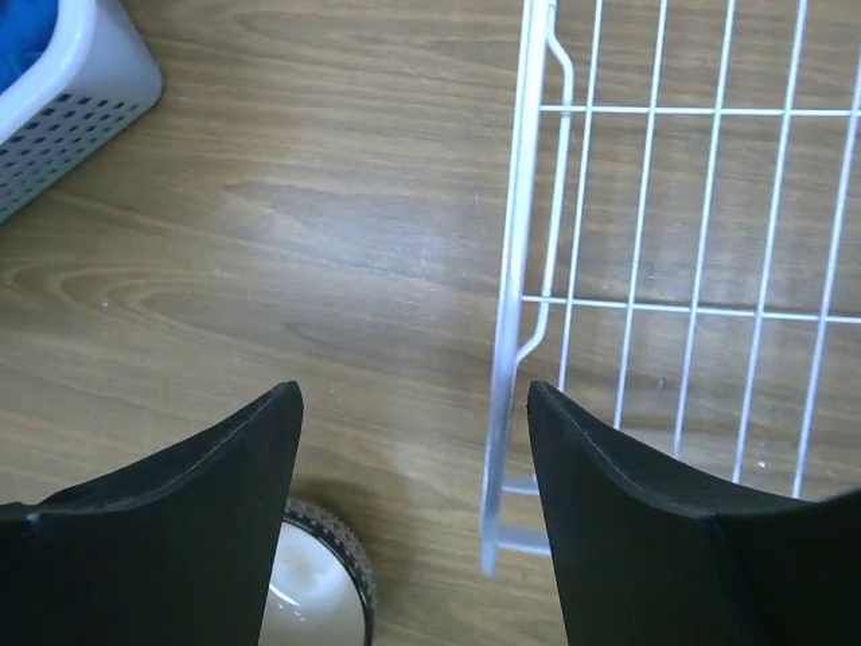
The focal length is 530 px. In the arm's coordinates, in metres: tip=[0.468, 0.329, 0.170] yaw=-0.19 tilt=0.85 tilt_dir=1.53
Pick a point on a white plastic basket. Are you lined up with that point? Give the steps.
White plastic basket: pixel (94, 81)
Going straight down, the gripper lands at: (469, 350)
Error right in the picture ≈ -0.163 m
Error up in the picture ≈ 0.131 m
Picture right, in the arm's axes = (cos(yaw), sin(yaw)) = (cos(-0.19), sin(-0.19)) = (0.982, -0.189)
Picture up, in the arm's axes = (-sin(yaw), cos(yaw)) = (0.189, 0.982)
Move = error right × picture right + error up × picture up = -0.163 × (0.982, -0.189) + 0.131 × (0.189, 0.982) = (-0.135, 0.159) m
Goal = tip + move = (0.468, 0.329) + (-0.135, 0.159) = (0.333, 0.488) m
Length of the move = √((-0.135)² + 0.159²) = 0.209 m
Lined up (within 0.02 m)? 0.209 ≥ 0.02, so no
